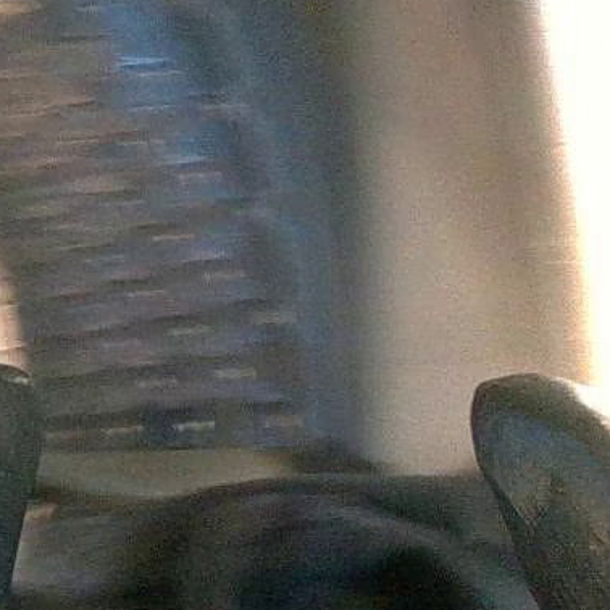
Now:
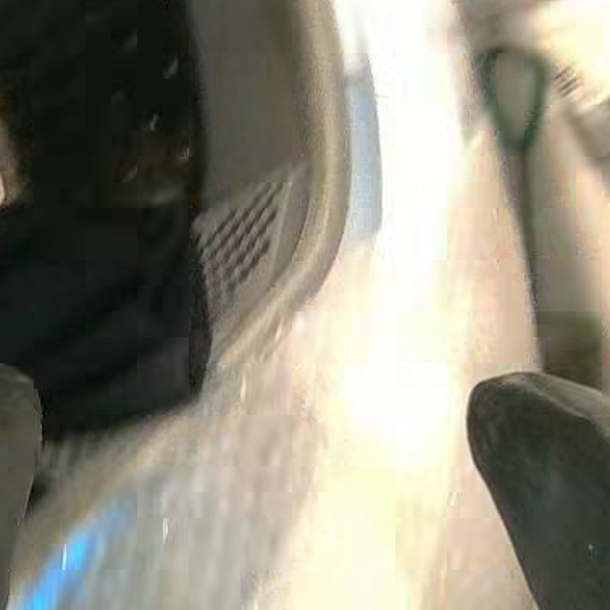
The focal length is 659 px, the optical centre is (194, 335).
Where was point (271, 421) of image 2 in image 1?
out of view
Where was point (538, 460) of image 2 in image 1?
on the gripper
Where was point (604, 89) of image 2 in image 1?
out of view
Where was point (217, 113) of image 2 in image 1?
[388, 419]
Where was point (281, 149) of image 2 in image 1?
hidden
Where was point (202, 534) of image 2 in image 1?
out of view
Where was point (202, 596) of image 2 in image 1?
out of view
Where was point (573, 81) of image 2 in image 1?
out of view
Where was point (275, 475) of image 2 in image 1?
out of view
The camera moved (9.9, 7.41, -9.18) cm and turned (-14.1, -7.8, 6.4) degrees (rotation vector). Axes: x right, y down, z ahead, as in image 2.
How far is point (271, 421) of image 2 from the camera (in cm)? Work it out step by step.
Match in image 1: out of view, so can't triangulate
Depth ~ 21.9 cm
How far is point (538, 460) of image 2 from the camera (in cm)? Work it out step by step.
Match in image 1: it moves with the camera, so can't triangulate
Depth ~ 8.3 cm
